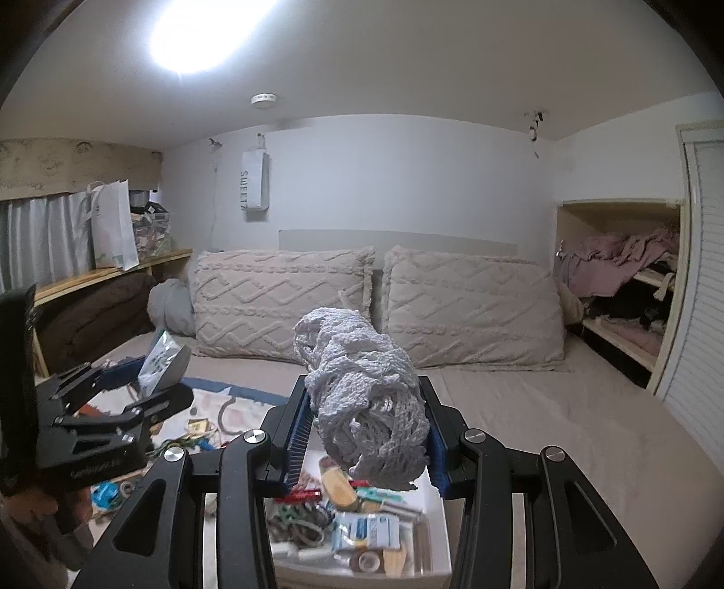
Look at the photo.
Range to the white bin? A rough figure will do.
29 cm
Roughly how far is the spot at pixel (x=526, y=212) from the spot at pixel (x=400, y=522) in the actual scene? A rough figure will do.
136 cm
